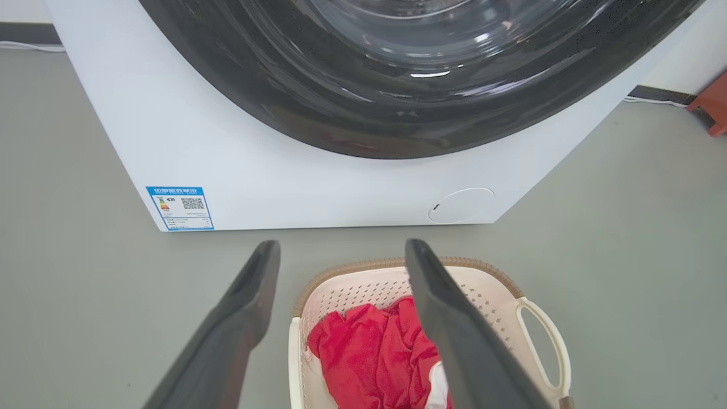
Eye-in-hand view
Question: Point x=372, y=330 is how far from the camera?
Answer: 45.1cm

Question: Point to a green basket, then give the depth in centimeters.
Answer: Not found

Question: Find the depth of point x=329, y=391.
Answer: 40.5cm

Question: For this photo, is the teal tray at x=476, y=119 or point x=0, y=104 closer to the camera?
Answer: No teal tray visible

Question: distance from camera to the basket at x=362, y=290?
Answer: 44.0cm

